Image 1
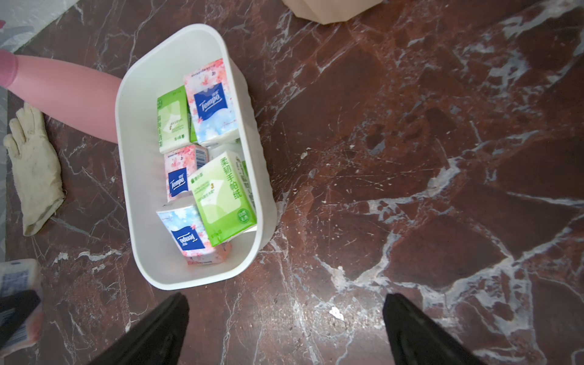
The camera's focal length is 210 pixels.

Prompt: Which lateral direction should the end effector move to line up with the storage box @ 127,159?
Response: left

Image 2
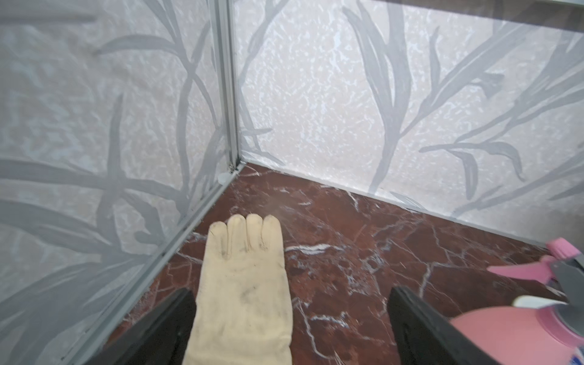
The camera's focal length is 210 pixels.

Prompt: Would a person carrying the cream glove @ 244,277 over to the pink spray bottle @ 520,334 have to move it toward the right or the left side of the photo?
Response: right

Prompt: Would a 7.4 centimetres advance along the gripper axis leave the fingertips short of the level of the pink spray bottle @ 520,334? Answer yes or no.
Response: no

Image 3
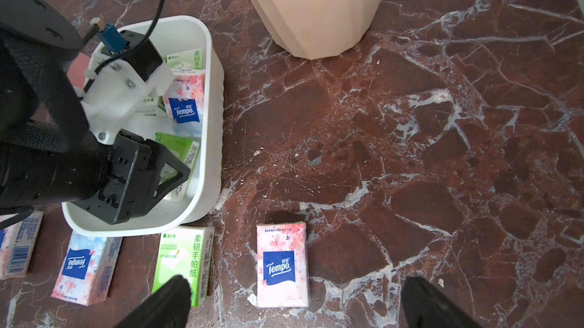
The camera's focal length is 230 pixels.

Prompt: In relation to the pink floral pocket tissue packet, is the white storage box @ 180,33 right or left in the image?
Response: left

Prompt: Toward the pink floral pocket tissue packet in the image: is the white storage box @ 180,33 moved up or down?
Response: down

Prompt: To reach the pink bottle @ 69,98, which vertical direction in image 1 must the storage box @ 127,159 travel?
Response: up

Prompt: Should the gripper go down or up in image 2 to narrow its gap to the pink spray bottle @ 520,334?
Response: down

